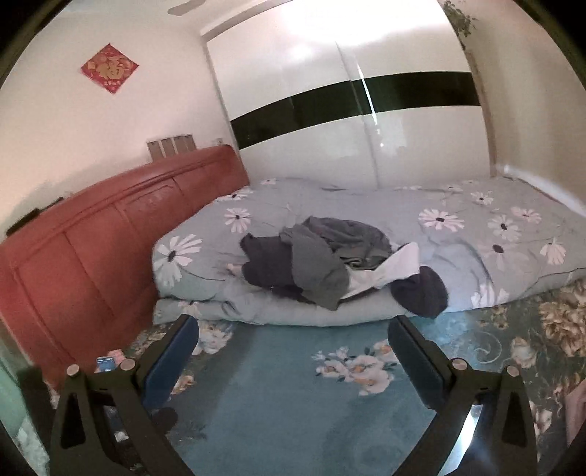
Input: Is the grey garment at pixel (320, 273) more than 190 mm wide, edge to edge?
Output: no
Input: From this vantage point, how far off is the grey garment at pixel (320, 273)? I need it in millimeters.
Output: 558 mm
